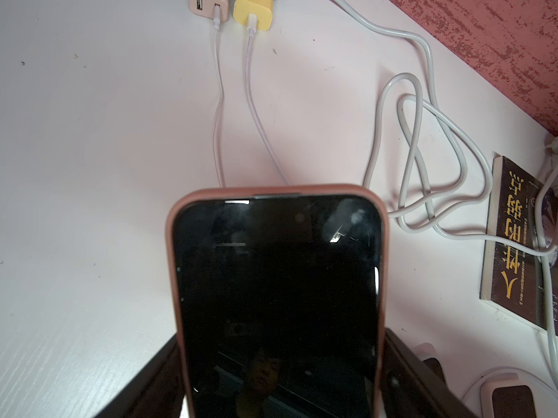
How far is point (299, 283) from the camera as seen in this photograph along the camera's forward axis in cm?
8.0

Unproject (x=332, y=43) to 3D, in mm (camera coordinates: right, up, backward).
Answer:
(71, 206, -309)

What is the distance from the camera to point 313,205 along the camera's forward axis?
0.248 feet

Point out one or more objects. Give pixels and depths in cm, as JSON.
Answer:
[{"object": "pink-cased phone", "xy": [277, 289], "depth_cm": 8.0}, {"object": "book", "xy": [511, 270], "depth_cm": 31.0}, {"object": "yellow charger", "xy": [251, 14], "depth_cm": 26.0}]

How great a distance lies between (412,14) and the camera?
360 mm

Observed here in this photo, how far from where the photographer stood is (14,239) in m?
0.181

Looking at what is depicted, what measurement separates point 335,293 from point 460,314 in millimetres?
311

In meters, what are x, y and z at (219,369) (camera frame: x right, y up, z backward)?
(-0.021, -0.053, -0.084)

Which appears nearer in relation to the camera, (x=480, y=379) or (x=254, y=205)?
(x=254, y=205)

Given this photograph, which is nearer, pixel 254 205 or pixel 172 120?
pixel 254 205

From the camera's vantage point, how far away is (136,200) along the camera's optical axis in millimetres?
209

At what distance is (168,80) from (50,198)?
0.142 m

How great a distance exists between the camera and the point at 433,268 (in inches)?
11.42

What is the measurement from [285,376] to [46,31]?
32.1 centimetres

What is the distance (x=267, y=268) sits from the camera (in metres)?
0.079

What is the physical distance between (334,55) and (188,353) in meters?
0.341

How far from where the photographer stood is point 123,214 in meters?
0.205

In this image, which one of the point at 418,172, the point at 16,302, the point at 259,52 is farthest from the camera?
the point at 418,172
